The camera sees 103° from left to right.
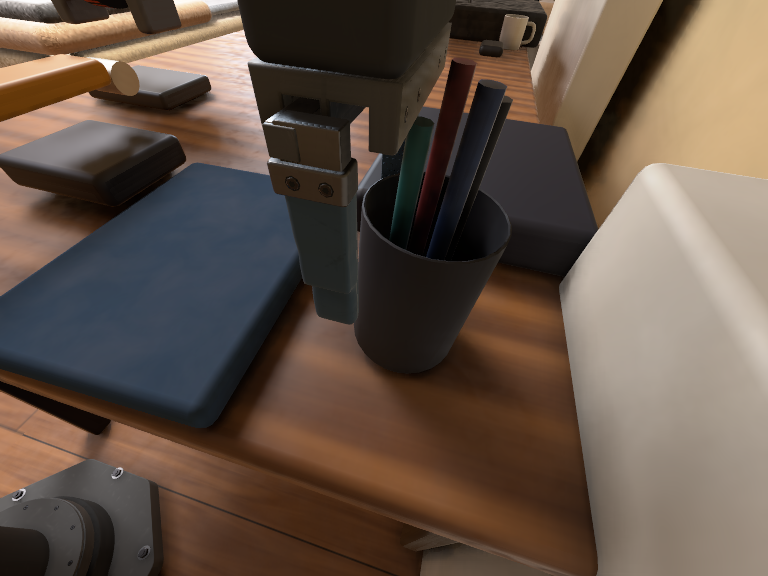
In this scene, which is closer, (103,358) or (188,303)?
(103,358)

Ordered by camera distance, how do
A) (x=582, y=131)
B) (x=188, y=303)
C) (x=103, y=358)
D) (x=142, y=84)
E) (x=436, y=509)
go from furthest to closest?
(x=582, y=131) → (x=142, y=84) → (x=188, y=303) → (x=103, y=358) → (x=436, y=509)

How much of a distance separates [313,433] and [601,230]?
0.957ft

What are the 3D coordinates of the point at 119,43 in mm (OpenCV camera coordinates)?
(-1571, -1452, 1824)

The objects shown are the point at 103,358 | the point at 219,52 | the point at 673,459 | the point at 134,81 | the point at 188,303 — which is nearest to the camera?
the point at 673,459

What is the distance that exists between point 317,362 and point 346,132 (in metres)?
0.208

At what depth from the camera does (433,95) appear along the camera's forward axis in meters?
0.741

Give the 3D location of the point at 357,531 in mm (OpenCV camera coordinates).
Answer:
(-67, 619, 781)

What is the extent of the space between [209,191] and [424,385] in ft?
1.091

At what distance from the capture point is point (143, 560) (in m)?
0.693

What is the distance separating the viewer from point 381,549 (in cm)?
76.0

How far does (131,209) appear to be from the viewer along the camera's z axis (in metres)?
0.337

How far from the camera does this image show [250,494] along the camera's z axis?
82.2 cm

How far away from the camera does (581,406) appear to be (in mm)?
237

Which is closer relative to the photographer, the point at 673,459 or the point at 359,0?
the point at 359,0

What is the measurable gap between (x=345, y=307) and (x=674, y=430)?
0.571 ft

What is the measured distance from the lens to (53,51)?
154.3cm

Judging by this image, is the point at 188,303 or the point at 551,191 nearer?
the point at 188,303

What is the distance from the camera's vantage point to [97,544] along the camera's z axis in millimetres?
667

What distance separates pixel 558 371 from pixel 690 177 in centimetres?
16.9

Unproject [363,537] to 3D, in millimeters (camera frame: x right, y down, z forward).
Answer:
(-52, 629, 774)

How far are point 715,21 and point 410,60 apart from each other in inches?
52.32

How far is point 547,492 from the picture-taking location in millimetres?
204
